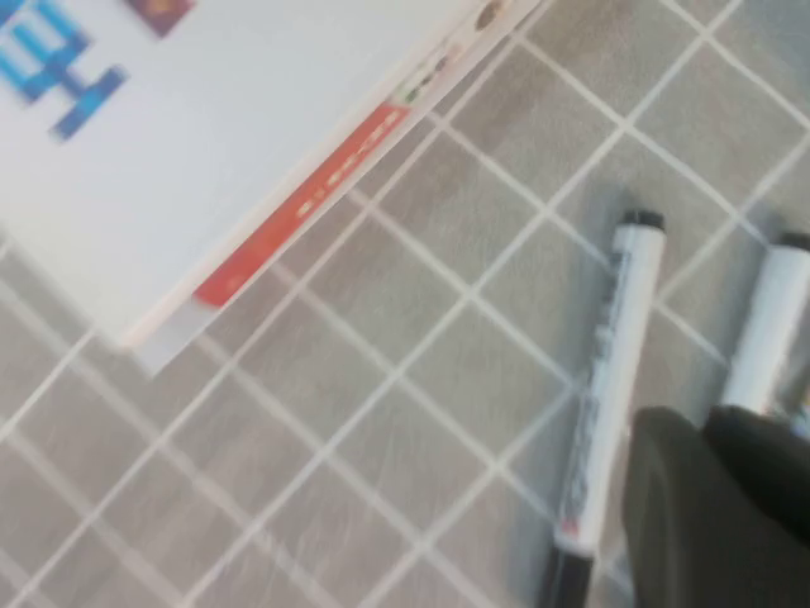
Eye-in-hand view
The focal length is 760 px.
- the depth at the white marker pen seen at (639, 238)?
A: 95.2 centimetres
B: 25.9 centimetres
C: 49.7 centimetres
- B: 25.9 centimetres
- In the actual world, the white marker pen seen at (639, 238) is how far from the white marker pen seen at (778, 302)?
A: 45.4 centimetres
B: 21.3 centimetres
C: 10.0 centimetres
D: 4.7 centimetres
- D: 4.7 centimetres
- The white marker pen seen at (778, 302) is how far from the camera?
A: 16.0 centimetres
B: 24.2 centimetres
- B: 24.2 centimetres
